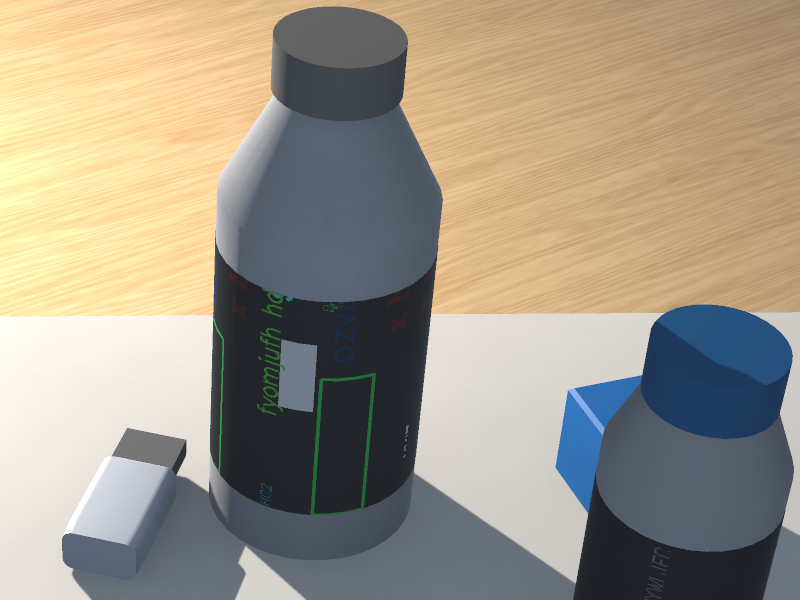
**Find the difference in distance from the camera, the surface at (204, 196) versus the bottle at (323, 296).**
789 mm

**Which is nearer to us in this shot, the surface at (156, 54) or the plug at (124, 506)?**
The plug at (124, 506)

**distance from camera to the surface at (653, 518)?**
399 mm

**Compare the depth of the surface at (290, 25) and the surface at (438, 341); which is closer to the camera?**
The surface at (290, 25)

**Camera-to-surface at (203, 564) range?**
467 mm

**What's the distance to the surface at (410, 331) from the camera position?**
444 mm

